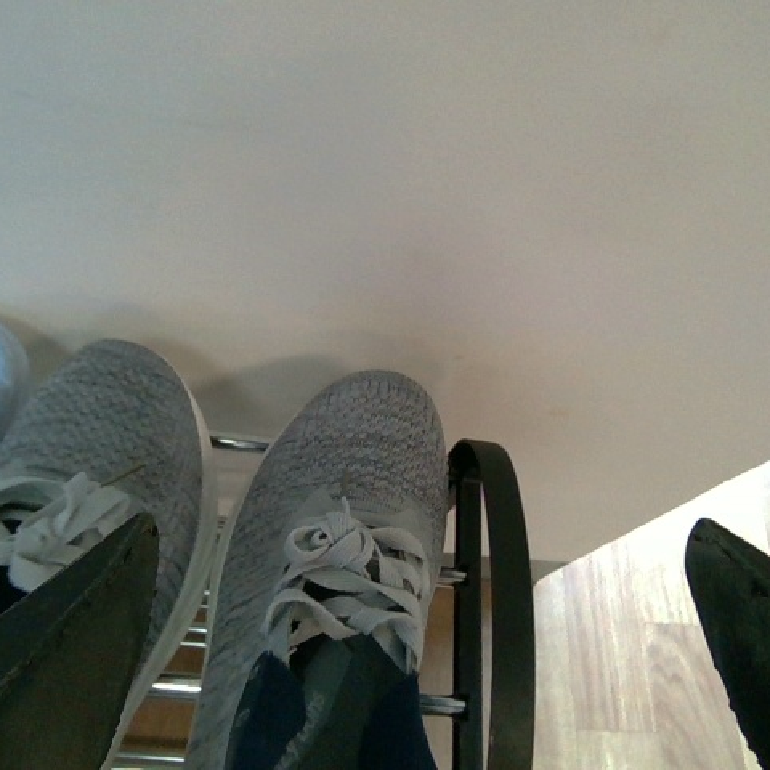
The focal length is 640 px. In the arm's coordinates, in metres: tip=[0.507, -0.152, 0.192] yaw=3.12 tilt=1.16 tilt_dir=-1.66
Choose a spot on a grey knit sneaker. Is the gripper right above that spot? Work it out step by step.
Grey knit sneaker: pixel (336, 533)
Where the gripper would land: (338, 678)
Gap right in the image ≈ -0.001 m
Gap up in the image ≈ 0.049 m
Image right, in the arm's axes = (cos(yaw), sin(yaw)) = (cos(3.12), sin(3.12)) = (-1.000, 0.022)
Image up, in the arm's axes = (-sin(yaw), cos(yaw)) = (-0.022, -1.000)
Move = gap right × image right + gap up × image up = -0.001 × (-1.000, 0.022) + 0.049 × (-0.022, -1.000) = (0.000, -0.049) m
New position = tip + move = (0.507, -0.152) + (0.000, -0.049) = (0.507, -0.201) m
Length of the move = √(0.000² + (-0.049)²) = 0.049 m
Lined up (within 0.02 m)? 0.049 ≥ 0.02, so no
